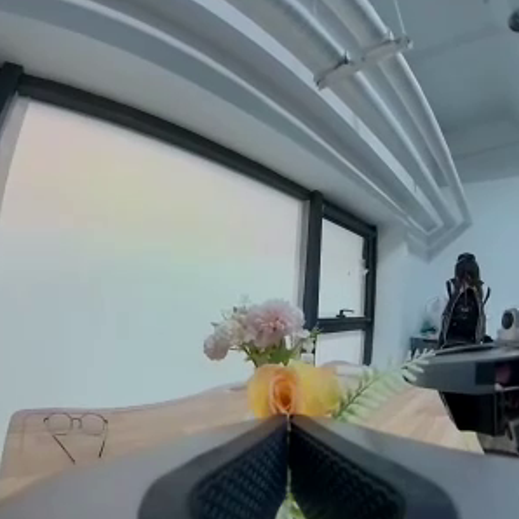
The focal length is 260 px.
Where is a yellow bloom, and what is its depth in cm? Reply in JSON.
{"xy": [300, 387], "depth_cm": 12.2}
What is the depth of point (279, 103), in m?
1.071
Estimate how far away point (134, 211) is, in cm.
95.7
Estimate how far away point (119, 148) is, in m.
0.893
